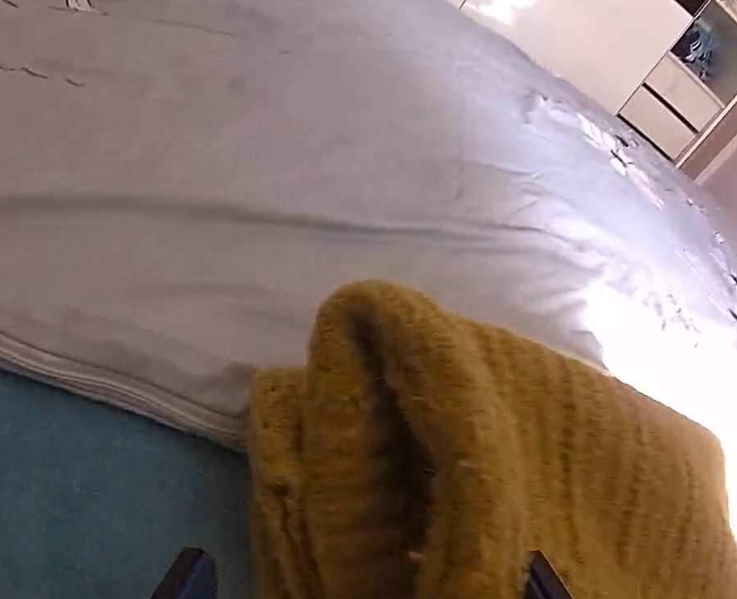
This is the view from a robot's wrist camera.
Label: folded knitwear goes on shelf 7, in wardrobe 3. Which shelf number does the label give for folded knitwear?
Shelf 7
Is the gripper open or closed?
The gripper is open, with its two dark tips apart.
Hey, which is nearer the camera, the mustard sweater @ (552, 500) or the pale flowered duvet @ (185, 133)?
the mustard sweater
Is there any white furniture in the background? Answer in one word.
Yes
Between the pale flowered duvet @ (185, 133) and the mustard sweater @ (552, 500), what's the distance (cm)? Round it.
23 cm
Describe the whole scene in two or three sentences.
A folded mustard-coloured knit item is in the foreground, beside a pale grey bed cover with a dark printed pattern in places. Part of a teal surface shows at the lower left, and white furniture with drawers stands at the top right. Bright light falls across the right side of the bed cover.
